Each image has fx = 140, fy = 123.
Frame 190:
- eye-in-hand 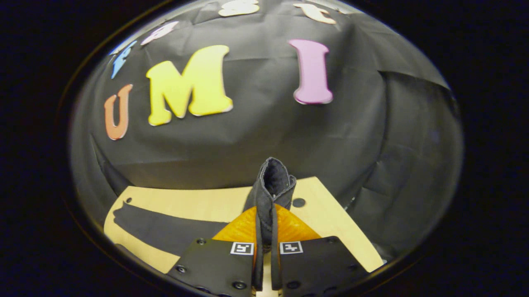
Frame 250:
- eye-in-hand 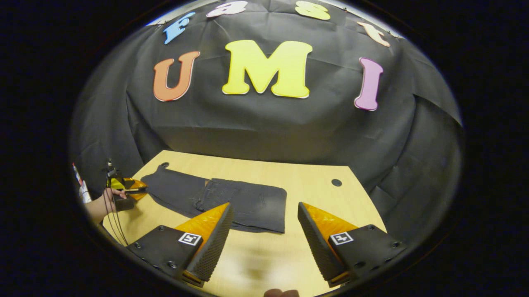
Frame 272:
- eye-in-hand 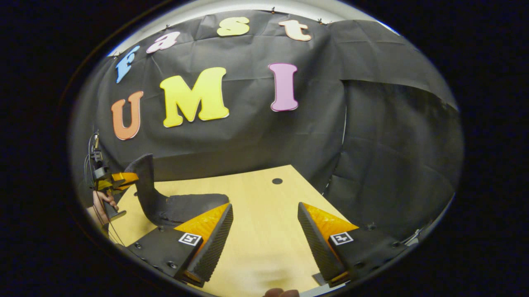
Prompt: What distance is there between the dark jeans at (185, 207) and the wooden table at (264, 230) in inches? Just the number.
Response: 11.9

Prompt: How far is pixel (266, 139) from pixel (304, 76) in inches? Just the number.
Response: 17.6

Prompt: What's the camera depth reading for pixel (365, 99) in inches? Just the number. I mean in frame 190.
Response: 16.5

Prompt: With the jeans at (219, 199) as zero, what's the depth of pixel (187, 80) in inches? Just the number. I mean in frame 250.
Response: 3.1

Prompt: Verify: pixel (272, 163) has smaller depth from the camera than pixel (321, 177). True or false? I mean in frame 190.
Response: True.

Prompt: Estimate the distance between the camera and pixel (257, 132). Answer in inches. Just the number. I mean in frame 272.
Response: 25.2

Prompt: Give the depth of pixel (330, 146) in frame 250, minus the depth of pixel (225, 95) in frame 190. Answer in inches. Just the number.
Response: 8.0

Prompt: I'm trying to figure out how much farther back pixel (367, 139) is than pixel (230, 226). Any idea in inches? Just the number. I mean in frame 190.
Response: 15.6

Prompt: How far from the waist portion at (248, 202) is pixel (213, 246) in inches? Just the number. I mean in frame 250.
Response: 12.2

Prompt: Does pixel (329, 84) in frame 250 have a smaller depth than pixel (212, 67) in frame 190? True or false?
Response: False.

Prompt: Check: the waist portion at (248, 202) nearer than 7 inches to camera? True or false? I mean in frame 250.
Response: False.

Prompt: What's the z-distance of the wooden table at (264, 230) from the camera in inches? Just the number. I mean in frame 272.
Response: 13.8

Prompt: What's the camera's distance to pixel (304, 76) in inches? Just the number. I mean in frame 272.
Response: 22.8

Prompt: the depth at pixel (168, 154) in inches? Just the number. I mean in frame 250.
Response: 24.8

